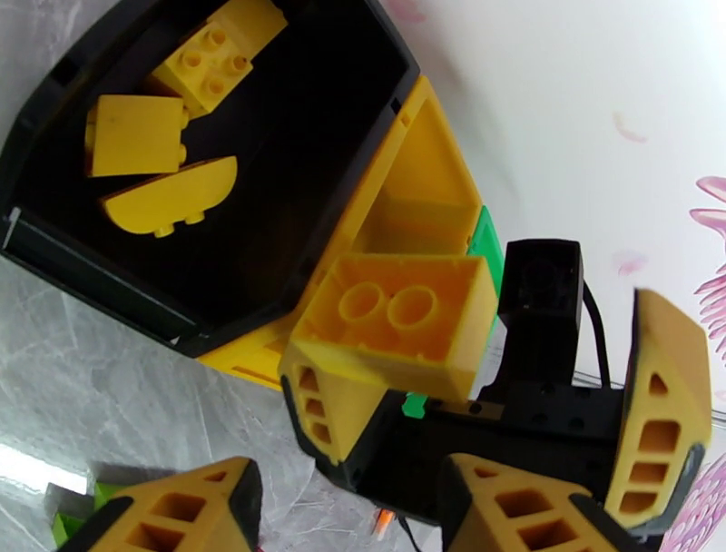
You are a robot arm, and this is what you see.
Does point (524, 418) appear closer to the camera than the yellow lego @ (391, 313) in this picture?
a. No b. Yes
a. No
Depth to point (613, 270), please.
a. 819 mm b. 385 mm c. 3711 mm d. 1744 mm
b. 385 mm
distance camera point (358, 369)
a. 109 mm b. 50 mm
a. 109 mm
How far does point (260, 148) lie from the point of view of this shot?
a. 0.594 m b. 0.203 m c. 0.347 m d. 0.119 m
b. 0.203 m
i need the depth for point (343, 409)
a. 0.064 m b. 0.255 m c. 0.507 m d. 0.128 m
d. 0.128 m
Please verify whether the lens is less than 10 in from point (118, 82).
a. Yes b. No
a. Yes
